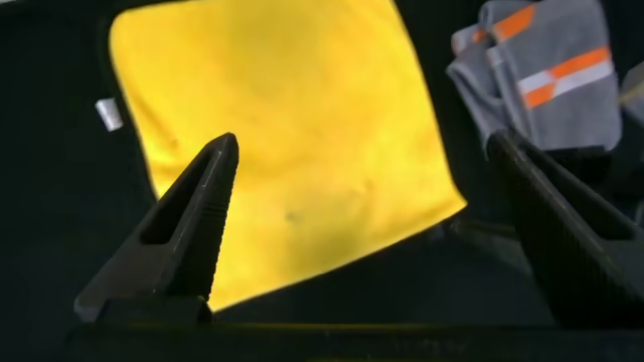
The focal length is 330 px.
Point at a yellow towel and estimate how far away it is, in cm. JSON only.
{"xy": [292, 131], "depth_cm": 30.4}
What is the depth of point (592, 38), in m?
0.361
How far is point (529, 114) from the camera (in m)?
0.345
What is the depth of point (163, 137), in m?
0.273
